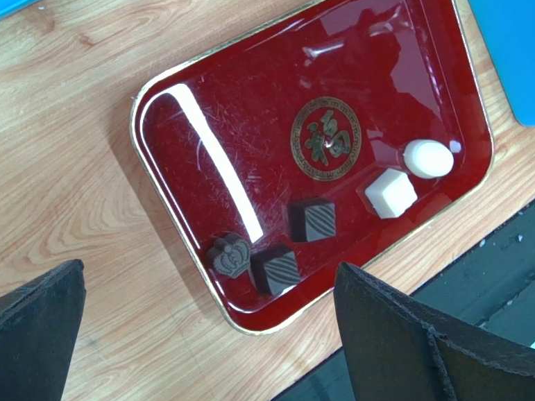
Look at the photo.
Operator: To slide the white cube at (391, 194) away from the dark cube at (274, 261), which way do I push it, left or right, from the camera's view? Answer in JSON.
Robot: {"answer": "right"}
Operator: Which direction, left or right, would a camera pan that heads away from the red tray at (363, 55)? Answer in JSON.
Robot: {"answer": "left"}
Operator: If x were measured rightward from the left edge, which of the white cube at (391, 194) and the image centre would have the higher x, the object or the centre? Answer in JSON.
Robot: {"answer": "the object"}
